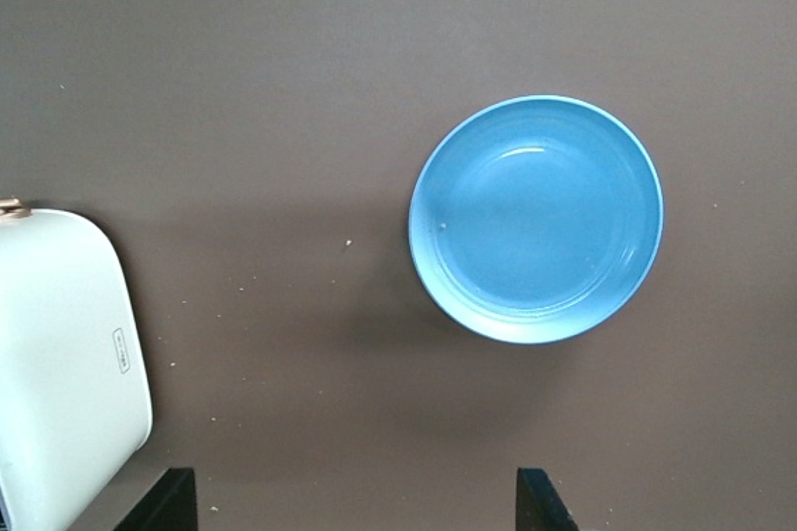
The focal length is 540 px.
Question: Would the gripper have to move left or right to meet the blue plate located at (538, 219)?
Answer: Right.

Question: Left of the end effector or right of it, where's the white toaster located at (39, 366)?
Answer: Left.

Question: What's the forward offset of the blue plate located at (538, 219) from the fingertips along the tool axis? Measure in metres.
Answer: 0.29 metres.

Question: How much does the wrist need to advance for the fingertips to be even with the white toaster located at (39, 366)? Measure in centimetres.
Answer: 18 centimetres.

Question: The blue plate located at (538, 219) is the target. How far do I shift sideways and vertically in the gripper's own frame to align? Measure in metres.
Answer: Right by 0.13 metres; up by 0.08 metres.

